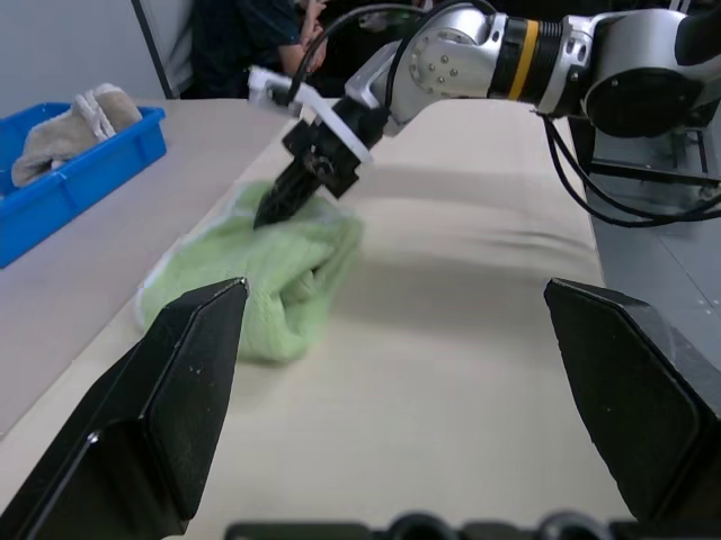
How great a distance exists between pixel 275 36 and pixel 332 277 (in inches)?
31.39

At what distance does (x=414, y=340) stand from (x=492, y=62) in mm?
199

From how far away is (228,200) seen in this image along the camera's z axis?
1.636 ft

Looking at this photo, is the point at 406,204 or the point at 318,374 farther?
the point at 406,204

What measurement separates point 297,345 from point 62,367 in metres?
0.184

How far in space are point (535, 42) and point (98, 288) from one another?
0.406 m

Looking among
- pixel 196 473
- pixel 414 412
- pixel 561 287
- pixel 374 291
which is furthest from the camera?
pixel 374 291

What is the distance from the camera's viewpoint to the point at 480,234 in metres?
0.407

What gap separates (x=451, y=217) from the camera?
431mm

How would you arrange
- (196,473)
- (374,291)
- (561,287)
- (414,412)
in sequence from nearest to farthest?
(196,473), (561,287), (414,412), (374,291)

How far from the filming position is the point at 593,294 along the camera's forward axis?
0.282 feet

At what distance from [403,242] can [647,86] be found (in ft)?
0.698

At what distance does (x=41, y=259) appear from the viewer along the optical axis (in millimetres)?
453

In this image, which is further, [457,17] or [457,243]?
[457,243]

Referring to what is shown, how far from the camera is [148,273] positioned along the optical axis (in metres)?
0.412

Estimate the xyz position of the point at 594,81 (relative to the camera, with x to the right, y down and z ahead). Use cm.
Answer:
(15.5, -12.6, 29.0)

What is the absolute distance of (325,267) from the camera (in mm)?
376

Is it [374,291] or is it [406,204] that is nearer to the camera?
[374,291]

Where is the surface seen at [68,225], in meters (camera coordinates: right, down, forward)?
(-0.326, -0.053, 0.498)

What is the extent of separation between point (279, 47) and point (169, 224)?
663mm

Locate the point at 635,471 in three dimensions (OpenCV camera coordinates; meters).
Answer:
(0.045, 0.032, 0.071)

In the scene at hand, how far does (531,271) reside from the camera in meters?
0.363

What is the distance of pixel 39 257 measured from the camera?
17.97 inches
